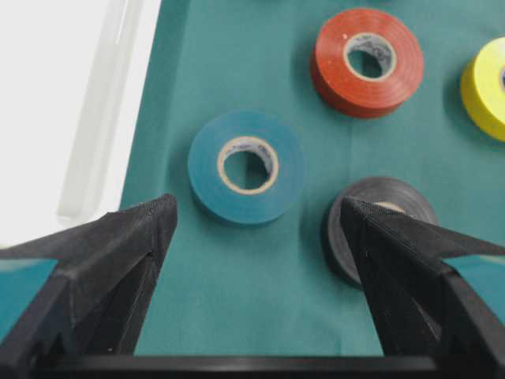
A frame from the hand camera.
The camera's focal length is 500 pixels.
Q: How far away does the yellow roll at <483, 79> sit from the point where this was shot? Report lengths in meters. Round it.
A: About 0.34m
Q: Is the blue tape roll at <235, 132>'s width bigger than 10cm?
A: Nope
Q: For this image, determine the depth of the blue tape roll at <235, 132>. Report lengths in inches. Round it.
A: About 12in
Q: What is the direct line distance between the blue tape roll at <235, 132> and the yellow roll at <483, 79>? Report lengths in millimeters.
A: About 178mm
